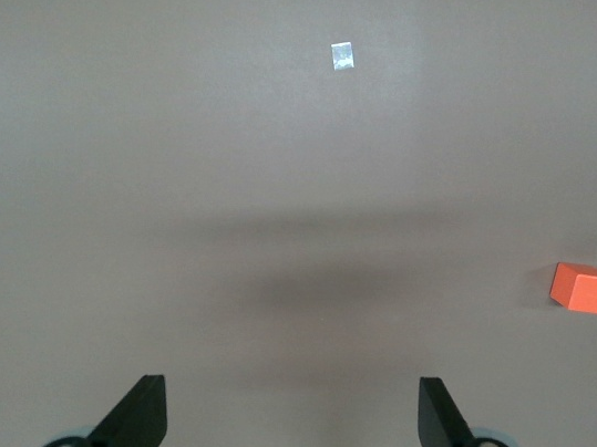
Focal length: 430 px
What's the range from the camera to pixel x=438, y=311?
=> 57.7 cm
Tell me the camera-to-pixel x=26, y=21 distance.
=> 53.0 cm
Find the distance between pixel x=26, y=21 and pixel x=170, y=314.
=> 40.5 cm
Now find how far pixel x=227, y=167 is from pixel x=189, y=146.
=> 5.4 cm
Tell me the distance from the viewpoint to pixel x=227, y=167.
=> 55.3 cm
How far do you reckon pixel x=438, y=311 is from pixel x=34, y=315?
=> 56.0 cm
